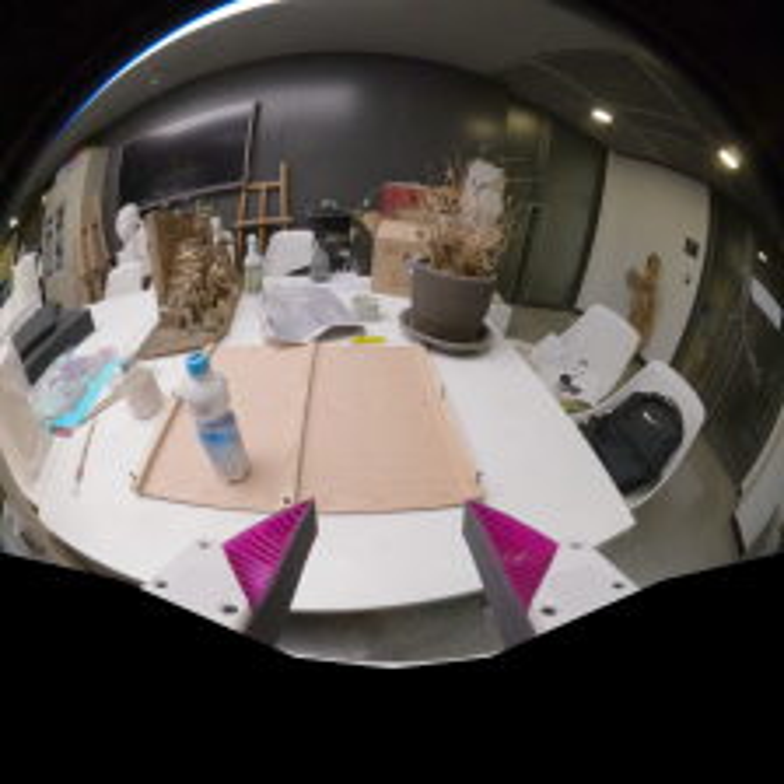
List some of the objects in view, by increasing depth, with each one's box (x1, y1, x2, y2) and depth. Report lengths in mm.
plastic water bottle: [182, 350, 248, 483]; 322 mm
white cup: [119, 368, 164, 420]; 445 mm
wooden board: [136, 343, 483, 514]; 551 mm
brown wooden sculpture: [140, 210, 242, 357]; 673 mm
black backpack: [581, 392, 682, 494]; 822 mm
white cup: [354, 294, 382, 322]; 883 mm
plastic water bottle: [245, 234, 262, 294]; 948 mm
cardboard box: [371, 220, 430, 298]; 998 mm
white chair: [560, 304, 640, 402]; 1293 mm
white chair: [262, 231, 315, 276]; 1802 mm
wooden easel: [234, 161, 294, 262]; 2084 mm

